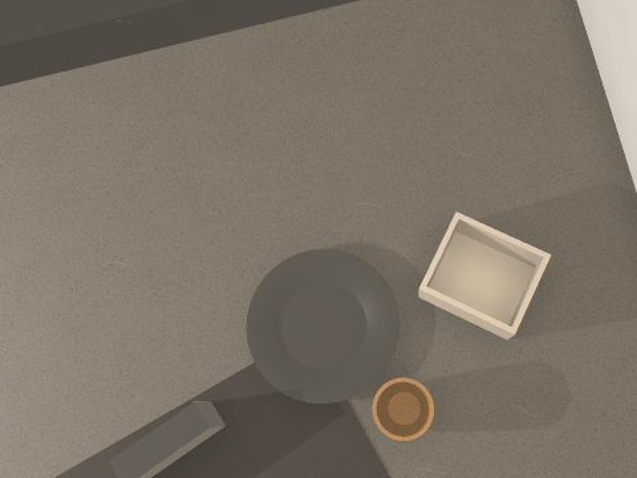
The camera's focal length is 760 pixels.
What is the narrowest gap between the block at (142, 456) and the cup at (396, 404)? 18.0 cm
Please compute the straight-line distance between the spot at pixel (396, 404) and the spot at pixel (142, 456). 29.2 cm
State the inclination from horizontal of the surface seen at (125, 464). 0 deg
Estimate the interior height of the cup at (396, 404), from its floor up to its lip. 6.1 cm
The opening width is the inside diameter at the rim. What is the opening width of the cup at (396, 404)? 5.9 cm
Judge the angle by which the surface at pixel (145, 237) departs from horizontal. 0 deg
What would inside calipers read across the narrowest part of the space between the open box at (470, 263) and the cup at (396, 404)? 9.3 cm
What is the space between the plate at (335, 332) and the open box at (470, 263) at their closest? 2.8 cm
